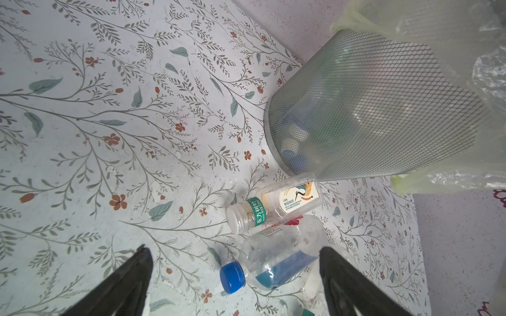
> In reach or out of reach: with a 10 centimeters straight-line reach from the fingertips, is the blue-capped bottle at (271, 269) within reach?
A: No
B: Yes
A
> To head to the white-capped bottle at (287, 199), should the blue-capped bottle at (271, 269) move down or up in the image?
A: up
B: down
A
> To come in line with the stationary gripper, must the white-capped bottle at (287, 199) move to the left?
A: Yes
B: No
A
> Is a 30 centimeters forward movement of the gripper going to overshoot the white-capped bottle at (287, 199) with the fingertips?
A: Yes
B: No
A
